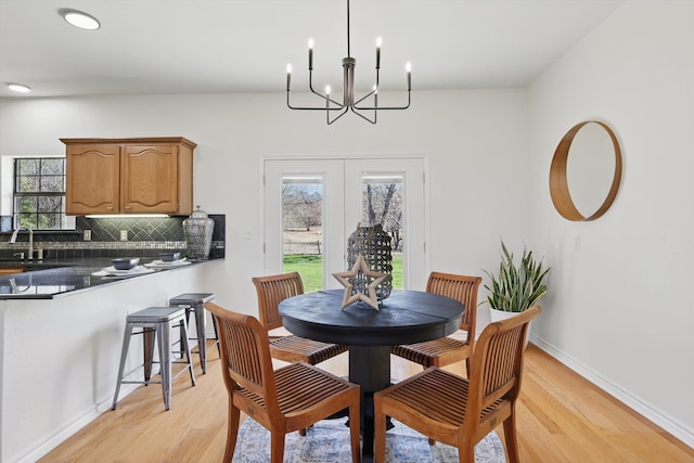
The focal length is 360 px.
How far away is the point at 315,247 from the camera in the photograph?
4.02m

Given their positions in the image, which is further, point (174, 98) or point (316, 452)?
point (174, 98)

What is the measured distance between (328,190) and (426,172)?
1.09 meters

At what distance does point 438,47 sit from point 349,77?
1.42 metres

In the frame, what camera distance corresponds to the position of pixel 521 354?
5.17ft

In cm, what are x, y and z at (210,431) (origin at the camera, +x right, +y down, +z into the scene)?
(-81, 118, 216)

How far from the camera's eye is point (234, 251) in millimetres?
4039

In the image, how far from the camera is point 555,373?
301 cm

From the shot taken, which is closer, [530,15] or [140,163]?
[530,15]

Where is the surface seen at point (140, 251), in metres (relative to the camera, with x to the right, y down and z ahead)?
(-2.30, 0.22, 4.05)

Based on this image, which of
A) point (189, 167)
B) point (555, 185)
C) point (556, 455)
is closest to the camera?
point (556, 455)

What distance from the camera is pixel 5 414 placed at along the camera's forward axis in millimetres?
1741

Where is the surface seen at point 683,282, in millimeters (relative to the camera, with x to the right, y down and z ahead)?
(1921, 291, 2078)

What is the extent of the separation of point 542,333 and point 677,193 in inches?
77.3

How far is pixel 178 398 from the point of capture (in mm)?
2572

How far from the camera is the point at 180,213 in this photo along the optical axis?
3.79m

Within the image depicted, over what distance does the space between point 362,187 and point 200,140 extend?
1.88 metres

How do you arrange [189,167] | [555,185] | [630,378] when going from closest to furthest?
1. [630,378]
2. [555,185]
3. [189,167]

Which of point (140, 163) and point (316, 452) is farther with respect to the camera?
point (140, 163)

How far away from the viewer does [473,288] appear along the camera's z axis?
247 cm

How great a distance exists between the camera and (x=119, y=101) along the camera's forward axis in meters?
4.08

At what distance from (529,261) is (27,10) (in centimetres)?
449

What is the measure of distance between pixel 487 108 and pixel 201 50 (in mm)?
2902
